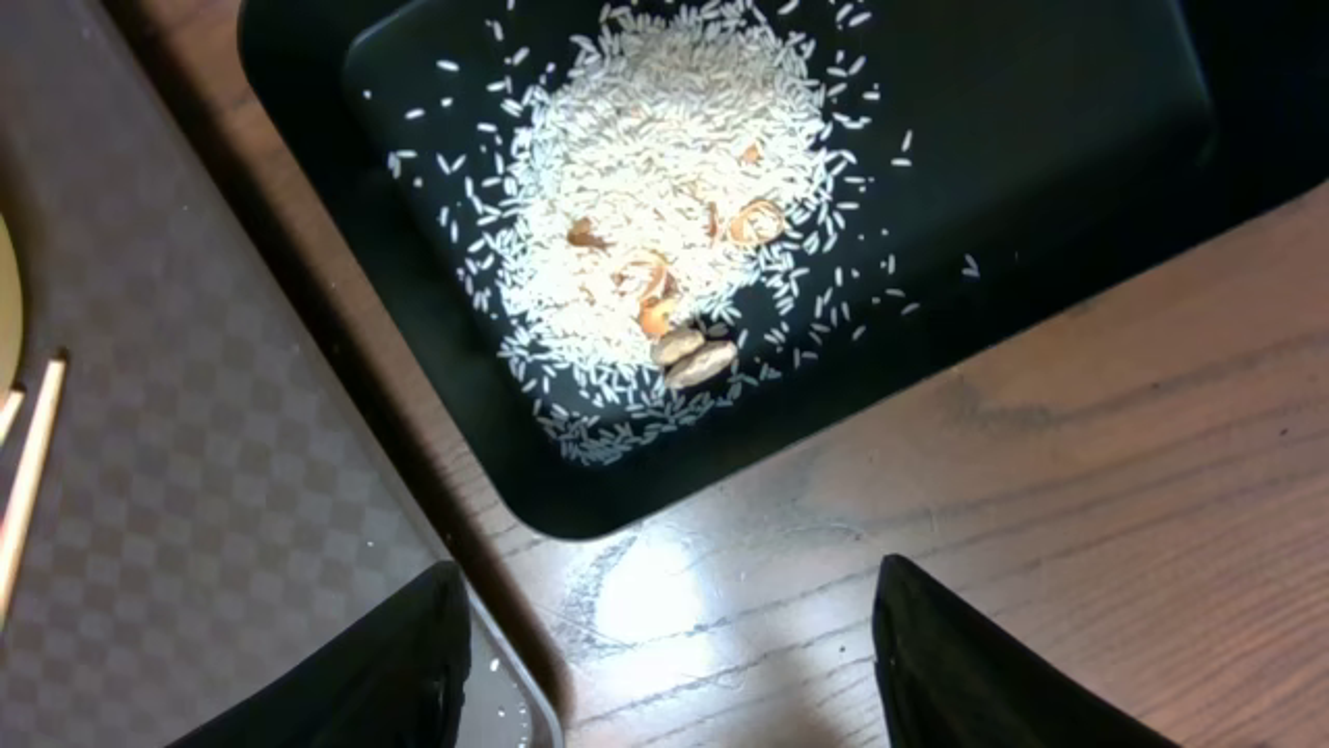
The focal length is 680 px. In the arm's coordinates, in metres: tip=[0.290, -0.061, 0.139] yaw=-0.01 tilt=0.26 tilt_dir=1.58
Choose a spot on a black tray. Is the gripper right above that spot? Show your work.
Black tray: pixel (1045, 90)
Going straight down, the gripper lands at: (662, 398)
Error right in the image ≈ 0.124 m
Error up in the image ≈ 0.105 m
Image right, in the arm's axes = (cos(yaw), sin(yaw)) = (cos(-0.01), sin(-0.01)) = (1.000, -0.010)
Image up, in the arm's axes = (-sin(yaw), cos(yaw)) = (0.010, 1.000)
Move = error right · image right + error up · image up = 0.124 · (1.000, -0.010) + 0.105 · (0.010, 1.000) = (0.125, 0.104) m
New position = tip + move = (0.290, -0.061) + (0.125, 0.104) = (0.415, 0.043) m
Length of the move = √(0.125² + 0.104²) = 0.163 m
Lined up (within 0.02 m)? 0.163 ≥ 0.02, so no
